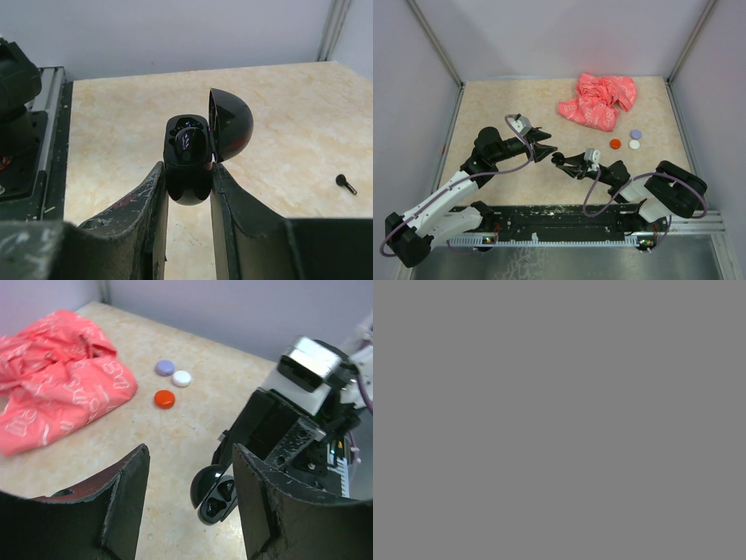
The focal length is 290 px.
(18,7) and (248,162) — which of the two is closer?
(248,162)

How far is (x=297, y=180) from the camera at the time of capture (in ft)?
1.325

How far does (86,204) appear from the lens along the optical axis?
363mm

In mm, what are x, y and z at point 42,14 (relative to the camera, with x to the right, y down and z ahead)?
(-303, -265, 608)

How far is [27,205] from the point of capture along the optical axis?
357 millimetres

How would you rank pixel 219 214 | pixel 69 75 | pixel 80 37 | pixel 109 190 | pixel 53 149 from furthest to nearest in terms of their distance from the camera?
pixel 69 75, pixel 80 37, pixel 53 149, pixel 109 190, pixel 219 214

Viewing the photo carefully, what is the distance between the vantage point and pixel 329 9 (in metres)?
0.764

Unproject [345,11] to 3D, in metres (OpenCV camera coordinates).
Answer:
(0.440, -0.354, 0.752)

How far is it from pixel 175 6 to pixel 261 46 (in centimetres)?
26.8

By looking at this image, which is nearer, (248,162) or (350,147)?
(248,162)

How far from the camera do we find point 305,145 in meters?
0.469

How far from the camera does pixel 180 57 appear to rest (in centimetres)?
74.2

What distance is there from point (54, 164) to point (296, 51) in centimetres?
70.9

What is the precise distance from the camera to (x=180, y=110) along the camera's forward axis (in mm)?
547

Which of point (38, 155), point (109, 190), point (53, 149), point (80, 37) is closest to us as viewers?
point (109, 190)

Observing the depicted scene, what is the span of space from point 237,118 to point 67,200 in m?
0.315

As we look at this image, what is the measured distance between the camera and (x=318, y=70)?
73.5 centimetres

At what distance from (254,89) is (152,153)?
302 millimetres

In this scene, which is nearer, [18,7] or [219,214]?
[219,214]

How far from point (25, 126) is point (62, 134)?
79 mm

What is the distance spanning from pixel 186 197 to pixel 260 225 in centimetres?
5.3

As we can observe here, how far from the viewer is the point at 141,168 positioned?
0.417 meters

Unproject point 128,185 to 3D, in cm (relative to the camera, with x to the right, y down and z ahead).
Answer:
(-7.7, 6.0, 38.9)
